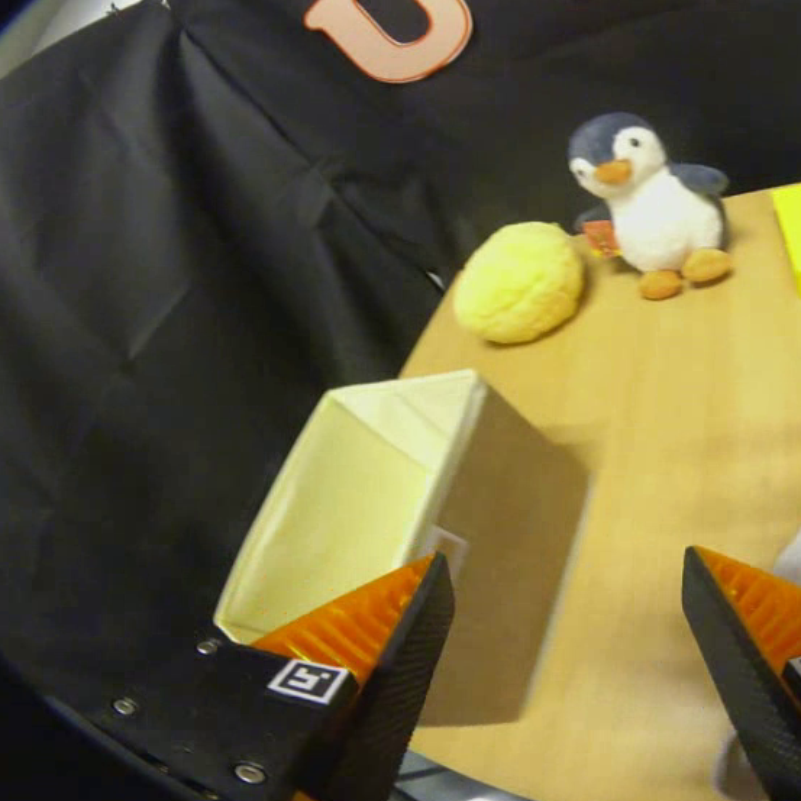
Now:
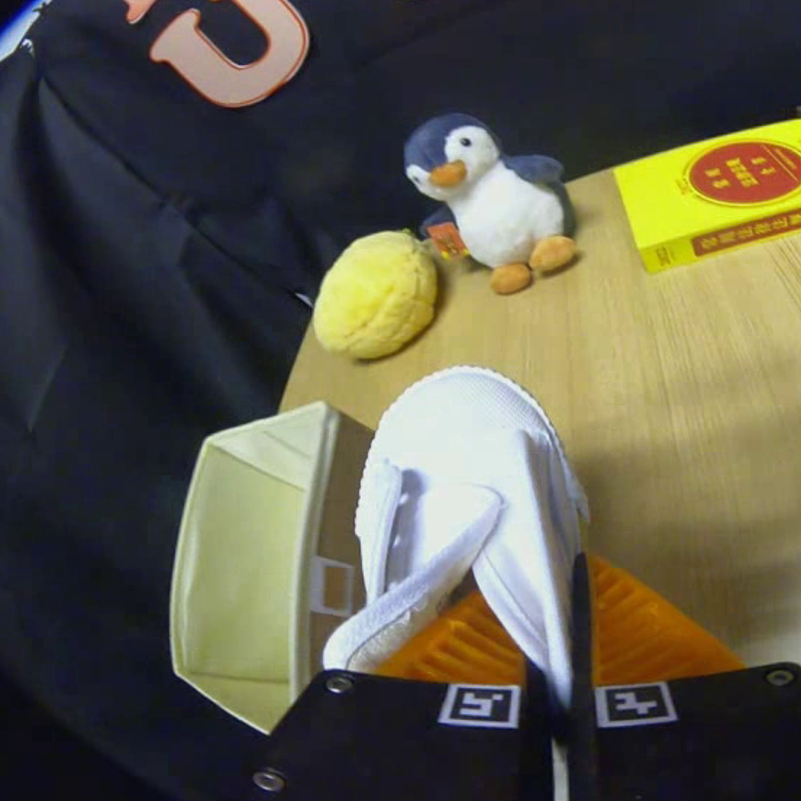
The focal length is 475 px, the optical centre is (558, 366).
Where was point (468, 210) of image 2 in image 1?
[627, 211]
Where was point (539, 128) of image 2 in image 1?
[692, 138]
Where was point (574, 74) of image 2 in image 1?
[739, 90]
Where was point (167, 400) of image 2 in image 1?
[281, 351]
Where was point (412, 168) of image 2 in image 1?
[577, 161]
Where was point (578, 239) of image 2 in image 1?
[732, 255]
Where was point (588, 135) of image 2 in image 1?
[738, 151]
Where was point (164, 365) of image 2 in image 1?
[280, 323]
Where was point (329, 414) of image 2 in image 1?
[476, 388]
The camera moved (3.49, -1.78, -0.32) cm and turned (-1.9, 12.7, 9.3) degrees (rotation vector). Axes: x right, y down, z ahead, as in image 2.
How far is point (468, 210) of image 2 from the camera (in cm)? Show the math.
In image 1: (627, 211)
Lens distortion: too large to triangulate
Estimated depth ≈ 48.4 cm
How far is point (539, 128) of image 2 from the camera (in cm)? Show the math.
In image 1: (692, 138)
Lens distortion: too large to triangulate
Estimated depth ≈ 62.4 cm
